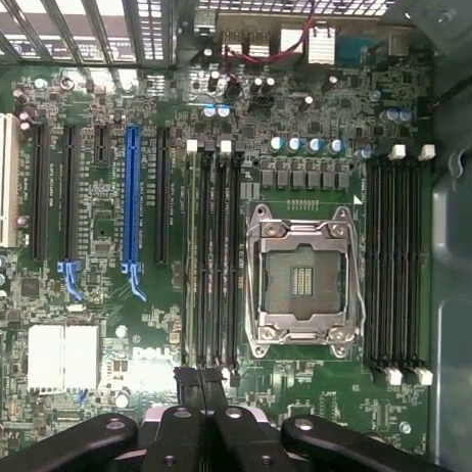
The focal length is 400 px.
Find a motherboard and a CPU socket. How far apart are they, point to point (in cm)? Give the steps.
Motherboard: pixel (208, 216), depth ≈ 27.2 cm
CPU socket: pixel (301, 287), depth ≈ 27.2 cm
Gap across the image ≈ 7.9 cm
Depth gap = 27.2 - 27.2 = 0.0 cm
Distance = sqrt(gap across the image^2 + depth gap^2) = sqrt(7.9^2 + 0.0^2) = 7.9 cm
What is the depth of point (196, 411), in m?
0.103
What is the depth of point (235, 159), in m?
0.261
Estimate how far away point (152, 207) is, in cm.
27.3
